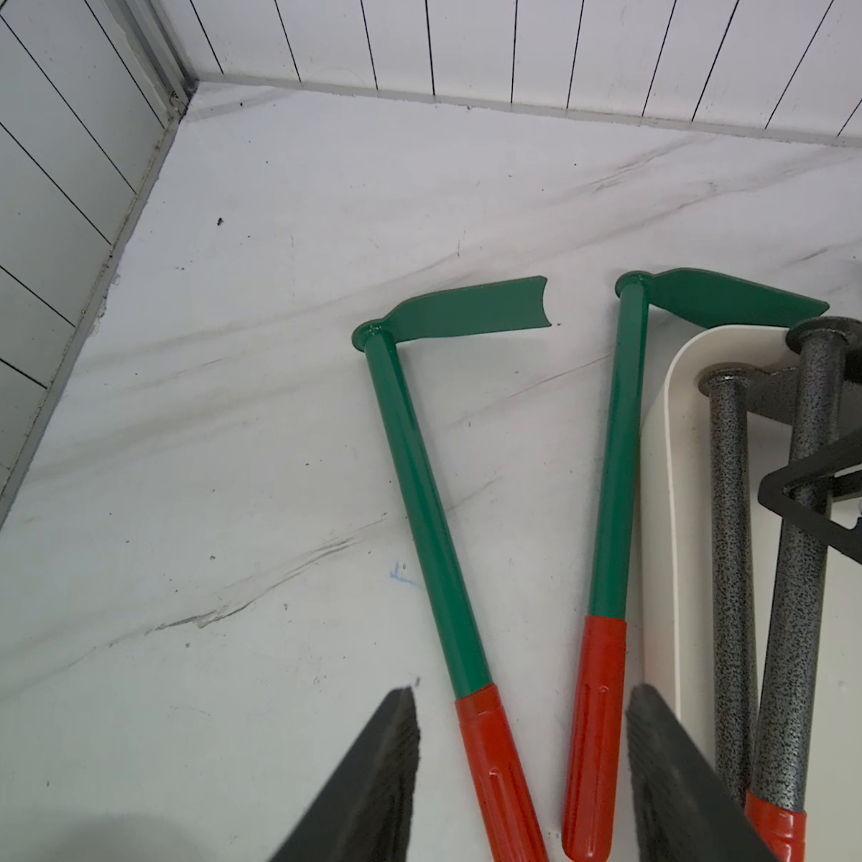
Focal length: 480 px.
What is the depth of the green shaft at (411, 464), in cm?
28.1
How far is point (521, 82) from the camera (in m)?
0.459
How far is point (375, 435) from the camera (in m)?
0.325
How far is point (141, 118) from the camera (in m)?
0.428
